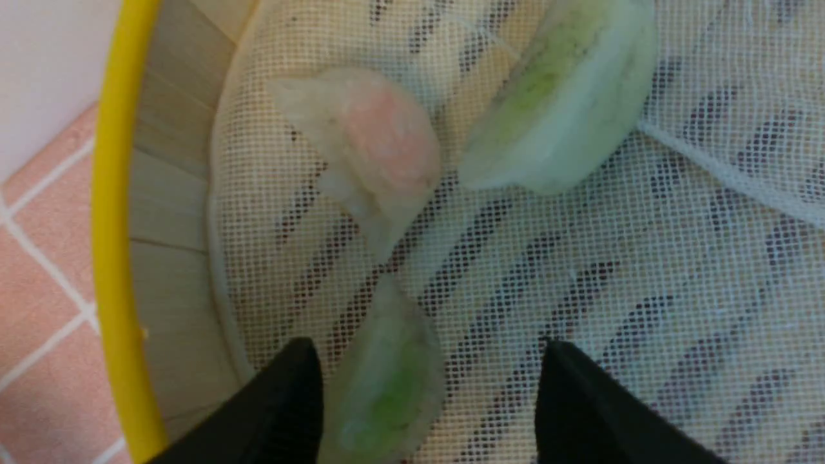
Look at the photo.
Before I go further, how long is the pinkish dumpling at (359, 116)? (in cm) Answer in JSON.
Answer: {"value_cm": 4.2}
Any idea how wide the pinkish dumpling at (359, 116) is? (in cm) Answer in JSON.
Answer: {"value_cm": 2.9}
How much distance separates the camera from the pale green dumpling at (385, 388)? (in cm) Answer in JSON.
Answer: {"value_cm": 13.2}
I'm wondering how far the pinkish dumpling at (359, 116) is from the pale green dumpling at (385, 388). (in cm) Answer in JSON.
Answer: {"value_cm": 6.3}
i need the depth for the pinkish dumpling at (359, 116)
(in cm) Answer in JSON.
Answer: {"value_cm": 13.6}
